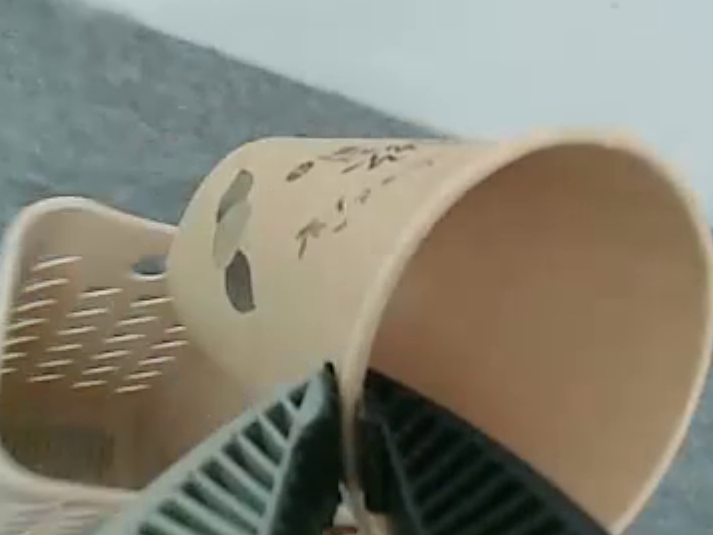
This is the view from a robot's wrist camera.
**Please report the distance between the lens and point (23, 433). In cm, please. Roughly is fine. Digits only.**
36

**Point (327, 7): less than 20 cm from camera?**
nope

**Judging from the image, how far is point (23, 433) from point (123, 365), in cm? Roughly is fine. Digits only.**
5

